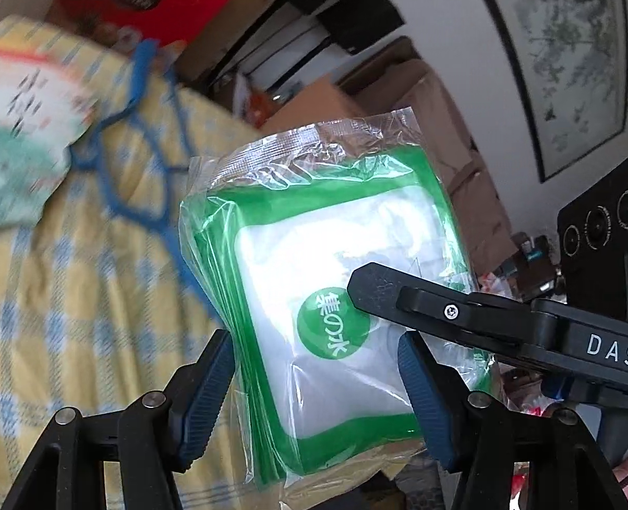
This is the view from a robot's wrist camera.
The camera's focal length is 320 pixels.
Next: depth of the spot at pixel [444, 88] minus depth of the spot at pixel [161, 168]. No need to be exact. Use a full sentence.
In this image, the spot at pixel [444, 88] is behind the spot at pixel [161, 168] by roughly 0.81m.
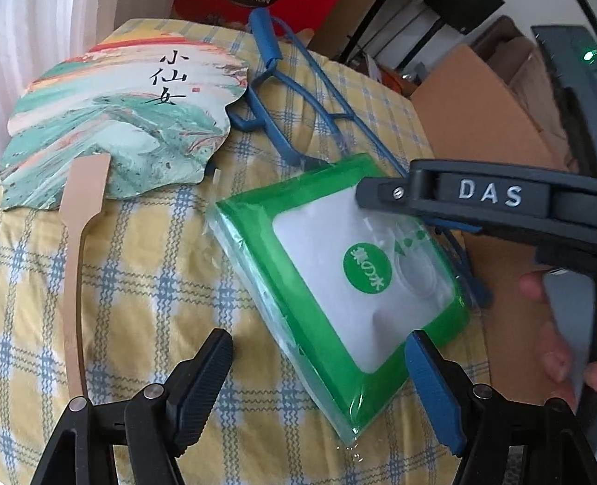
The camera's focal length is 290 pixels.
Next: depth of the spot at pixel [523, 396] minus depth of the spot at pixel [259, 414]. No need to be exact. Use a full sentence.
In this image, the spot at pixel [523, 396] is behind the spot at pixel [259, 414] by roughly 0.03m.
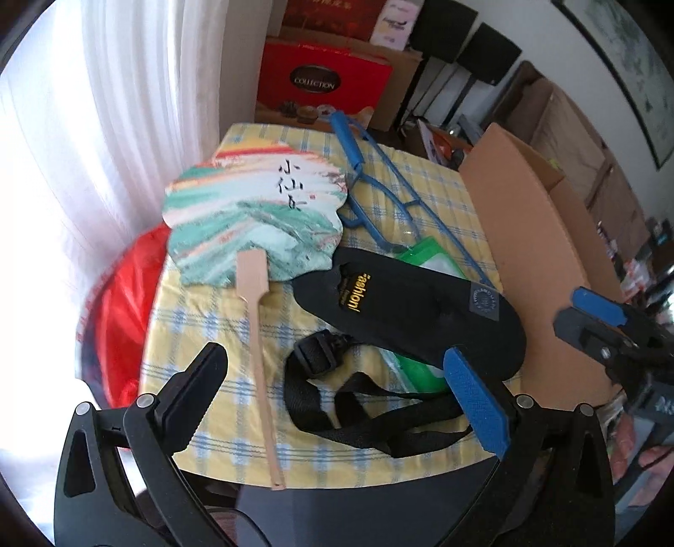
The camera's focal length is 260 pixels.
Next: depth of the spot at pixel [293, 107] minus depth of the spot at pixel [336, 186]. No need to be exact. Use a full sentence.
In this image, the spot at pixel [293, 107] is behind the spot at pixel [336, 186] by roughly 0.27m.
